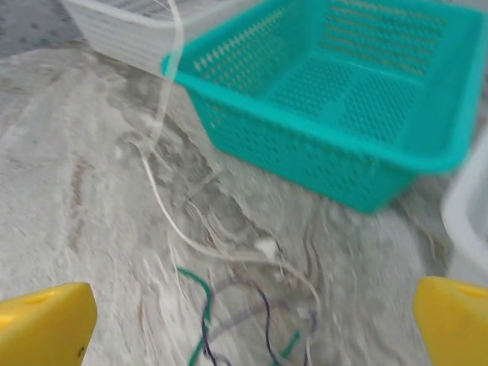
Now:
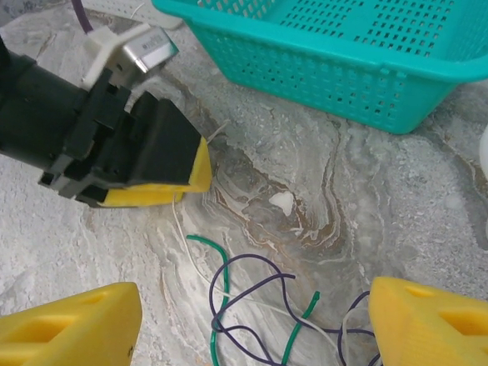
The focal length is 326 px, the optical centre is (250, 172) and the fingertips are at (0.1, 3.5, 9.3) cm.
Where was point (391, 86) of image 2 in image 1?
[365, 169]
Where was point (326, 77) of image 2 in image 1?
[309, 154]
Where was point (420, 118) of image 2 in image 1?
[385, 201]
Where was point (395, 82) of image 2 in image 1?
[368, 165]
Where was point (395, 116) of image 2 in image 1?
[365, 195]
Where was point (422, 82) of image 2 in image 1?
[389, 170]
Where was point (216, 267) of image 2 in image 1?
[198, 301]
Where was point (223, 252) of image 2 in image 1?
[207, 287]
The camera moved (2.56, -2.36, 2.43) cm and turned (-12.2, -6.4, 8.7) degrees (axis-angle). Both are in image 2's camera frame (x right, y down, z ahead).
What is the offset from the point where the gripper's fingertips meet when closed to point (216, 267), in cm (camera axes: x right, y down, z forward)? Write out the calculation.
Same point in image 1: (198, 301)
Lens distortion: small
Corrected for the turn = (198, 301) rotated by (12.2, 6.4, -8.7) degrees = (250, 229)
Shift in y = 229 − 267 = -38 px
Pixels from centre = 229 − 172 = 57 px
Depth = (focal length × move down − pixels from centre × move ahead) ÷ shift = (326 × (-2.36) − 57 × 2.43) ÷ (-38) = (-769.36 − 138.51) ÷ (-38) = -907.87 ÷ (-38) = 23.9 cm
Right of the camera = (x − centre x) × depth ÷ focal length = (216 − 250) × 23.9 ÷ 326 = -2.5 cm
Down from the camera = (y − centre y) × depth ÷ focal length = (267 − 172) × 23.9 ÷ 326 = 7.0 cm
Offset = (right, down, depth) − fingertips = (-2.5, 7.0, 23.9) − (0.1, 3.5, 9.3) = (-2.6, 3.5, 14.6) cm
Would the fingertips close on that exact spot? no
